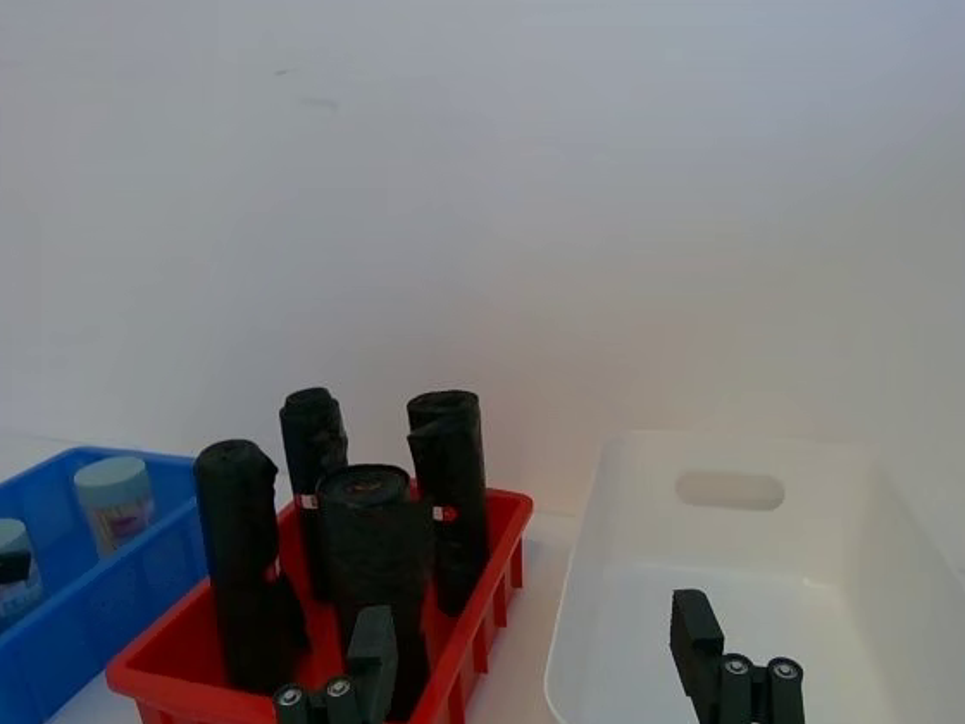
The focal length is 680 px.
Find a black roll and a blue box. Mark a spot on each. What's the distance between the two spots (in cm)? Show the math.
Black roll: pixel (262, 623), depth ≈ 39.5 cm
Blue box: pixel (97, 604), depth ≈ 43.1 cm
Difference in the image plane ≈ 12.0 cm
Depth difference = 43.1 - 39.5 = 3.6 cm
Distance = √(difference in the image plane² + depth difference²) = √(12.0² + 3.6²) = 12.5 cm
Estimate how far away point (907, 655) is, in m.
0.384
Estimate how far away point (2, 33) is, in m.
0.597
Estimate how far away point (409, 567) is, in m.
0.338
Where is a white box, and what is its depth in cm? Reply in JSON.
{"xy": [814, 562], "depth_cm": 50.3}
